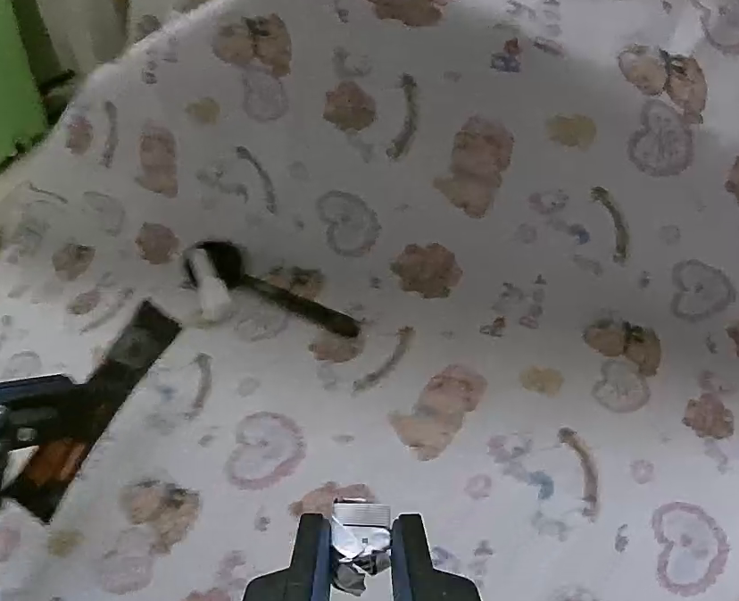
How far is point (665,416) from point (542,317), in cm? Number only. 7
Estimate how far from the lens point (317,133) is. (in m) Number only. 0.24
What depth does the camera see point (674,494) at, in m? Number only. 0.17
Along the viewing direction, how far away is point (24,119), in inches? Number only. 19
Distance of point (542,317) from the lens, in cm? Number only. 25
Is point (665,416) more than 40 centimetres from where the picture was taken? no
